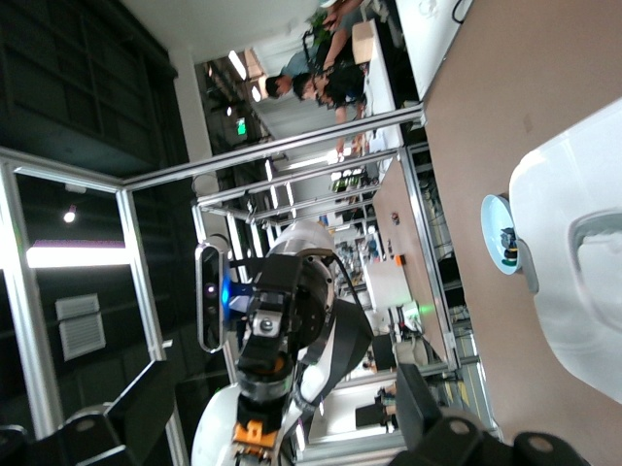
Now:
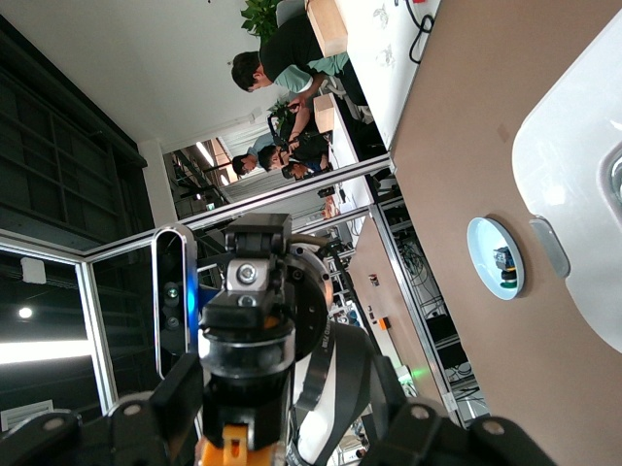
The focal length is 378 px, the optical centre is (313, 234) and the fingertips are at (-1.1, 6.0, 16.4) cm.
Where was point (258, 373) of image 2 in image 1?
[269, 398]
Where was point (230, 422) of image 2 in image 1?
[252, 419]
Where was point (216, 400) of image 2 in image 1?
[244, 406]
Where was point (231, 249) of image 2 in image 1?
[257, 298]
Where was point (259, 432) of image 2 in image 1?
[269, 425]
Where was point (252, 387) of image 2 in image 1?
[266, 402]
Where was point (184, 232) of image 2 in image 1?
[221, 246]
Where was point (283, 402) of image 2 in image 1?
[284, 406]
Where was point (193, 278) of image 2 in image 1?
[227, 278]
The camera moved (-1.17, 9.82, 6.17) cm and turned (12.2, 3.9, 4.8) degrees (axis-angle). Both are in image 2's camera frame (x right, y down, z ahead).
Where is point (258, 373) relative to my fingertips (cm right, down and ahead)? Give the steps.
In image 1: (269, 398)
Lens distortion: small
Without the rotation = (269, 398) rotated by (-12.2, -3.9, -4.8) degrees = (255, 512)
Shift in y = 512 - 373 = 139 px
Pixels from centre = 512 - 234 = 278 px
Depth = (focal length * move down - pixels from centre * move ahead) / shift = (378 * 9.82 - 278 * 6.17) / 139 = (3711.96 - 1715.26) / 139 = 1996.7 / 139 = 14.4 cm
Right of the camera = (x - centre x) * depth / focal length = (258 - 313) * 14.4 / 378 = -2.1 cm
Down from the camera = (y - centre y) * depth / focal length = (373 - 234) * 14.4 / 378 = 5.3 cm
Offset = (right, down, depth) - fingertips = (-2.1, 5.3, 14.4) - (-1.1, 6.0, 16.4) = (-1.0, -0.7, -2.0) cm
Between the fingers? yes
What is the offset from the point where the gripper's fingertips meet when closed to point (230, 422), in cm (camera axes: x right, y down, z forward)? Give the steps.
In image 1: (252, 419)
Lens distortion: small
Without the rotation = (252, 419) rotated by (-12.2, -3.9, -4.8) degrees = (236, 542)
Shift in y = 542 - 422 = 120 px
Pixels from centre = 542 - 234 = 308 px
Depth = (focal length * move down - pixels from centre * move ahead) / shift = (378 * 9.82 - 308 * 6.17) / 120 = (3711.96 - 1900.36) / 120 = 1811.6 / 120 = 15.1 cm
Right of the camera = (x - centre x) * depth / focal length = (230 - 313) * 15.1 / 378 = -3.3 cm
Down from the camera = (y - centre y) * depth / focal length = (422 - 234) * 15.1 / 378 = 7.5 cm
Offset = (right, down, depth) - fingertips = (-3.3, 7.5, 15.1) - (-1.1, 6.0, 16.4) = (-2.2, 1.5, -1.3) cm
Between the fingers? maybe
